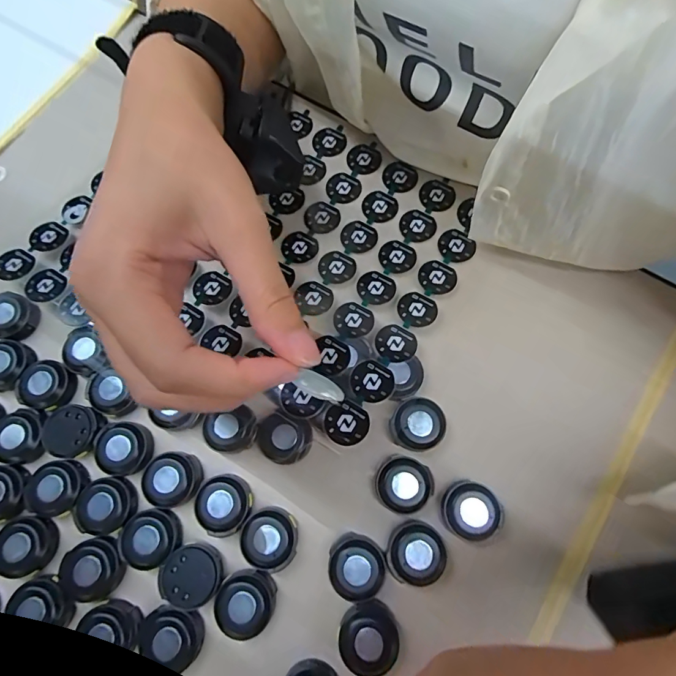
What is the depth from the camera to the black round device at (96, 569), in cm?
21.4
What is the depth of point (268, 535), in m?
0.212
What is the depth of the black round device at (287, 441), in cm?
23.2
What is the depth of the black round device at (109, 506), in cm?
22.5
